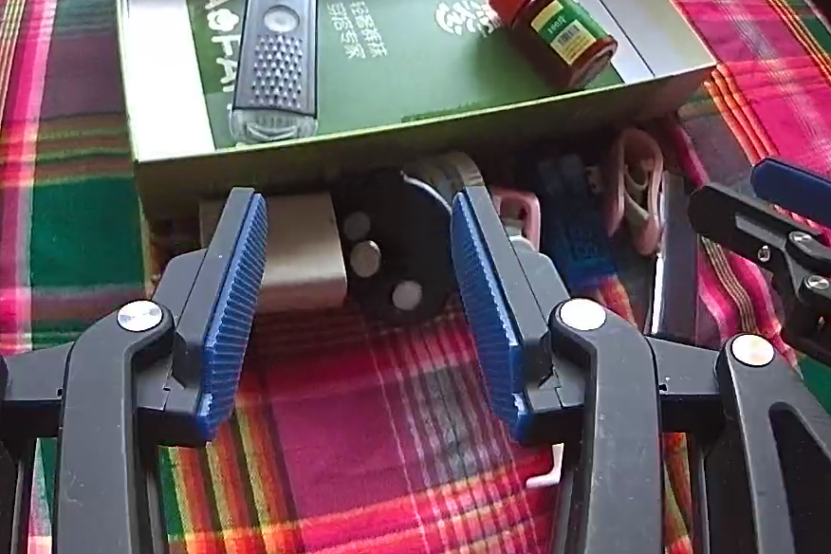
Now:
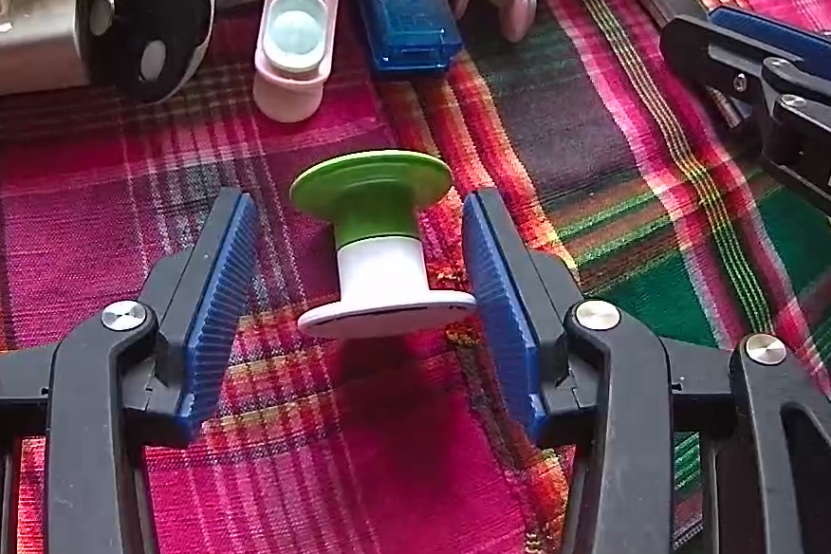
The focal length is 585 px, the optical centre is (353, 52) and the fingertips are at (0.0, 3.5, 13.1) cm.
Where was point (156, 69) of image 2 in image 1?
[412, 303]
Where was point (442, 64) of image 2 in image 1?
[599, 279]
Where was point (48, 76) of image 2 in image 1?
[309, 304]
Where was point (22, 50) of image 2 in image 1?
[297, 290]
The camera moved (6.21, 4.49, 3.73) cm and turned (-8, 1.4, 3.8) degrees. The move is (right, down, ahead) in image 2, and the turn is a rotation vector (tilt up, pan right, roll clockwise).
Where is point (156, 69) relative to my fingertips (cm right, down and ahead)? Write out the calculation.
Same point in image 1: (412, 303)
Lens distortion: significant, but it mostly cancels in the depth
Corrected for the turn = (412, 303) rotated by (8, -1.4, -3.8) degrees = (408, 207)
Parallax in x = 408 - 156 = 252 px
Pixels from centre = 408 - 353 = 55 px
Depth = (focal length × move right - pixels from centre × move ahead) / parallax = (585 × 6.21 - 55 × 3.73) / 252 = (3632.85 - 205.15) / 252 = 3427.7 / 252 = 13.6 cm
Right of the camera ≈ -4.8 cm
Down from the camera ≈ 0.4 cm
Offset = (right, down, depth) - fingertips = (-4.8, 0.4, 13.6) - (0.0, 3.5, 13.1) = (-4.8, -3.1, 0.5) cm
Is that point where the fingertips would close? no
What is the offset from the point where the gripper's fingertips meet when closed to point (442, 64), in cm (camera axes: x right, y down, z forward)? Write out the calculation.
Same point in image 1: (599, 279)
Lens distortion: too large to triangulate
Depth ≈ 15.3 cm
Right of the camera = (x - centre x) × depth / focal length = (442 - 353) × 15.3 / 585 = 2.3 cm
Down from the camera = (y - centre y) × depth / focal length = (64 - 52) × 15.3 / 585 = 0.3 cm
Offset = (right, down, depth) - fingertips = (2.3, 0.3, 15.3) - (0.0, 3.5, 13.1) = (2.3, -3.2, 2.2) cm
Is that point where the fingertips would close? no
